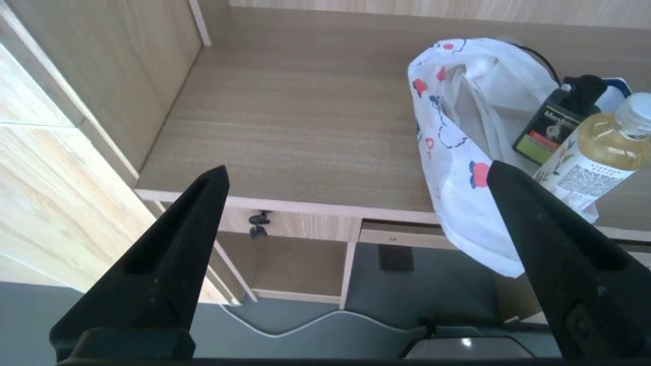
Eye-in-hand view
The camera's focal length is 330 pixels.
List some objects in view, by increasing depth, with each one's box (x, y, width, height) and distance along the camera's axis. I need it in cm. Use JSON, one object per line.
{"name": "clear bottle", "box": [534, 93, 117, 118], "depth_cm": 32.6}
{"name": "black bottle", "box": [513, 75, 94, 90], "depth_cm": 41.1}
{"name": "white fabric bag", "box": [408, 39, 150, 239], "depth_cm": 54.0}

